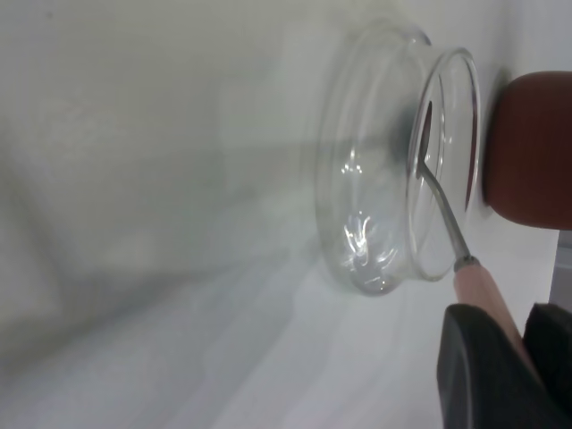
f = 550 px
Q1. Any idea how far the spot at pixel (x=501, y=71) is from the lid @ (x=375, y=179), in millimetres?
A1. 181

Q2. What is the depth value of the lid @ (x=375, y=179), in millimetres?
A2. 199

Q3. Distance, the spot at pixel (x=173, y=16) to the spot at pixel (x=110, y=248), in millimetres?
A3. 48

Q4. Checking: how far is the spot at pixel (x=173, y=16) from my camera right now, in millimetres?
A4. 110

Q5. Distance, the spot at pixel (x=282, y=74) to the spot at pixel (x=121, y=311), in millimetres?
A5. 74

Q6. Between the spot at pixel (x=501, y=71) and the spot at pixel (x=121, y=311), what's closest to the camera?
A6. spot at pixel (x=121, y=311)

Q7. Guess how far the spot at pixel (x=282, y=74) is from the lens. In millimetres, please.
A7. 145

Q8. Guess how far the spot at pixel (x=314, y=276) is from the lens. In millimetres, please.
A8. 174

